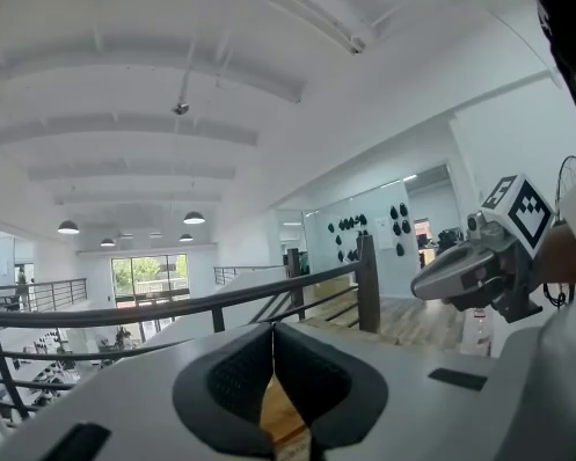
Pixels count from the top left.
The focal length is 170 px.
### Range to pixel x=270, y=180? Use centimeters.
341.2

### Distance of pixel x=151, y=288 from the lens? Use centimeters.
529.9

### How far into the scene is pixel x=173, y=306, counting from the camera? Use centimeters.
73.4

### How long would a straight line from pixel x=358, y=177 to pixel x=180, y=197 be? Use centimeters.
515.0

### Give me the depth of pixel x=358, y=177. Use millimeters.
3281

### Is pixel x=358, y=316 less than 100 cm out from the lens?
No

